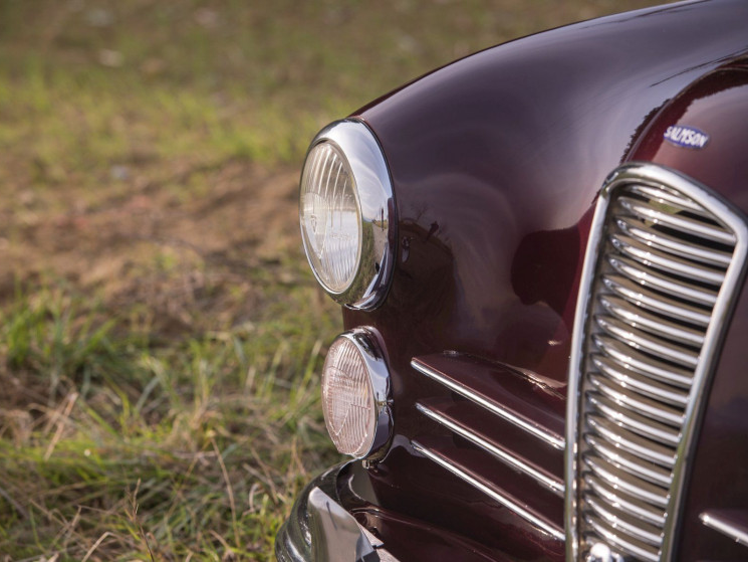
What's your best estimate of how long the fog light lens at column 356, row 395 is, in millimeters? 148
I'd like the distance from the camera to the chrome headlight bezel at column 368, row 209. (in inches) 50.7
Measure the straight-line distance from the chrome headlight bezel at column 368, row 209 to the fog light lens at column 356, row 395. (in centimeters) 22.4
